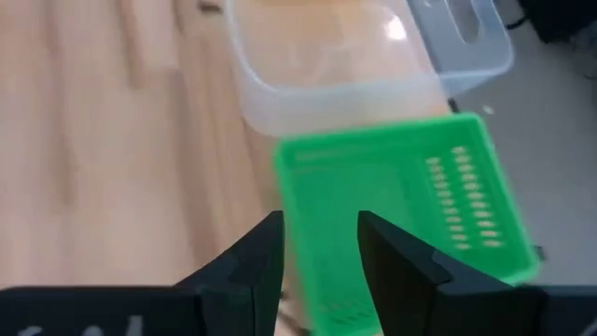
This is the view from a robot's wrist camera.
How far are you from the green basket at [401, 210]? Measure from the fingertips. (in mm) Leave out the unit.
153

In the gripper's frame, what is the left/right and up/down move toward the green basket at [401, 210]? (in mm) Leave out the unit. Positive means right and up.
[74, -60]

